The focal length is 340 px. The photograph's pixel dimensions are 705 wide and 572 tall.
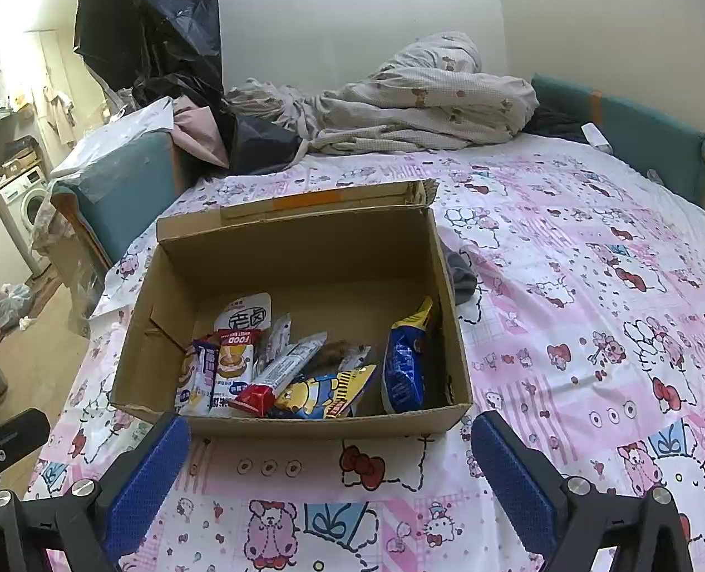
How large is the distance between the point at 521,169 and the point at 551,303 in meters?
0.52

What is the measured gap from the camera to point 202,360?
30.3 centimetres

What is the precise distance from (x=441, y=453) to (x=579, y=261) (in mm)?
357

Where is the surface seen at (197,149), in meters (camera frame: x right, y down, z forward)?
(-0.442, -0.409, 0.877)

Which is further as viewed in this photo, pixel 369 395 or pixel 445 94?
pixel 445 94

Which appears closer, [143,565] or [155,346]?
[143,565]

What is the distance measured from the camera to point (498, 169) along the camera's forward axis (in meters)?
0.73

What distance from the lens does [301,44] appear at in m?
1.36

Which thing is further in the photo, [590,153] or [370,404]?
[590,153]

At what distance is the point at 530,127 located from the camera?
1051mm

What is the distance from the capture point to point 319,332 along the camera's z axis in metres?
0.35

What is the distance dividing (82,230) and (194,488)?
0.51 m

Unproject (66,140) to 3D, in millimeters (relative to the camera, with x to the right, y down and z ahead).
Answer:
(-2438, -1367, 2010)

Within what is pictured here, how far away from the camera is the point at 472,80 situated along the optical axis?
2.730ft

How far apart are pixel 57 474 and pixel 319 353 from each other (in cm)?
34.4

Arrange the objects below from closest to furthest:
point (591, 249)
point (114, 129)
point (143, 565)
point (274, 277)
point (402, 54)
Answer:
point (143, 565) → point (274, 277) → point (591, 249) → point (114, 129) → point (402, 54)

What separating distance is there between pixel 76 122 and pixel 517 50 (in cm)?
341.7

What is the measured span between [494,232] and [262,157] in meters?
0.70

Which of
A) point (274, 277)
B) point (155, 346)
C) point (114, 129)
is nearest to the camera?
point (155, 346)

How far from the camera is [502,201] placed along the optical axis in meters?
0.59

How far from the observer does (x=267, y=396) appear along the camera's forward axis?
10.14 inches

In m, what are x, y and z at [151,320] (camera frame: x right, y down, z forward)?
(-0.197, 0.031, 0.294)

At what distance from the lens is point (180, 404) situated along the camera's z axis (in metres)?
0.30
